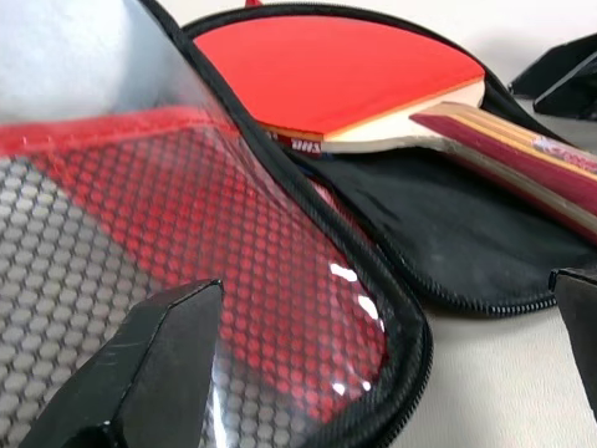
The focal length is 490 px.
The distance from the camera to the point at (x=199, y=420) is 8.4 centimetres.
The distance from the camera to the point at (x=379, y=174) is 18.5 centimetres.
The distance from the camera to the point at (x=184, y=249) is 13.2 centimetres.
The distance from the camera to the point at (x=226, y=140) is 16.4 centimetres.
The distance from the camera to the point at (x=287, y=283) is 13.6 centimetres.
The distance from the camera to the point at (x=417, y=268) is 14.9 centimetres.
